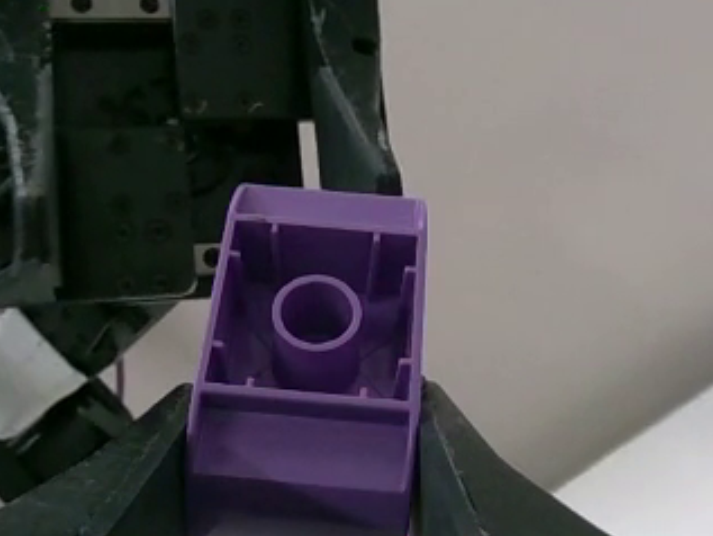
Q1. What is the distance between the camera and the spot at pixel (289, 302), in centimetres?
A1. 13.6 cm

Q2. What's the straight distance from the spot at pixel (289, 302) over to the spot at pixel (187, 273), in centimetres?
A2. 12.2 cm

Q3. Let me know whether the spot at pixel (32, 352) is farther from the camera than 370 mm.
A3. yes

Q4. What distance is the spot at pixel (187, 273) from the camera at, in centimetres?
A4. 25.1 cm

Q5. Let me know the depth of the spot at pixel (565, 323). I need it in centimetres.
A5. 84.0 cm

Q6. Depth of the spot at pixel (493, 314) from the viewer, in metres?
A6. 0.832 m

